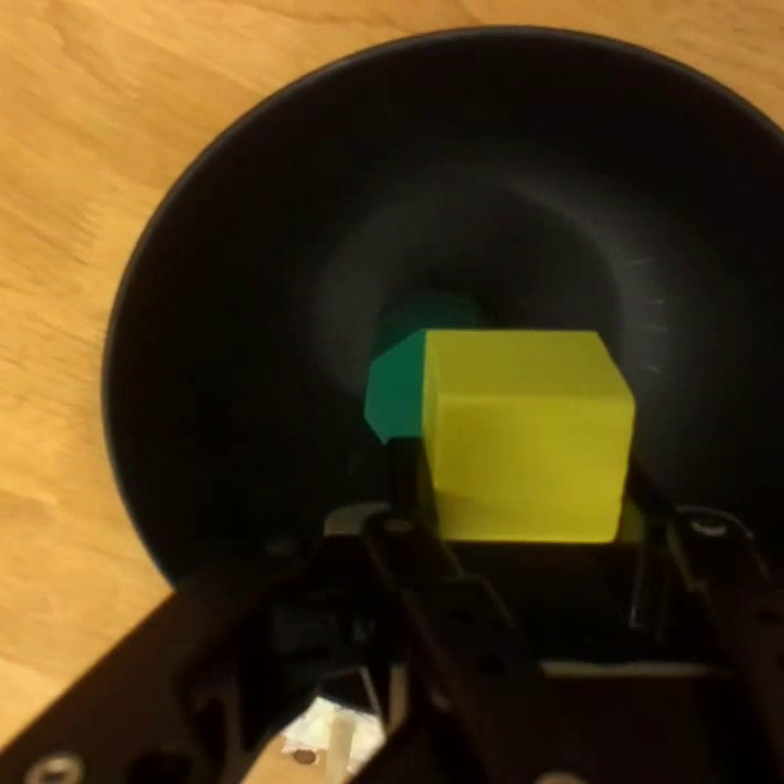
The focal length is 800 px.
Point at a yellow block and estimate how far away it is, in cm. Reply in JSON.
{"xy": [529, 399], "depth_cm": 13.5}
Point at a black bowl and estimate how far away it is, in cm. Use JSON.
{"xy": [514, 167], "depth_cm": 21.1}
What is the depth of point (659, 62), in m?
0.142
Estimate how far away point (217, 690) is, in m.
0.096
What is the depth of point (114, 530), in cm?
27.9
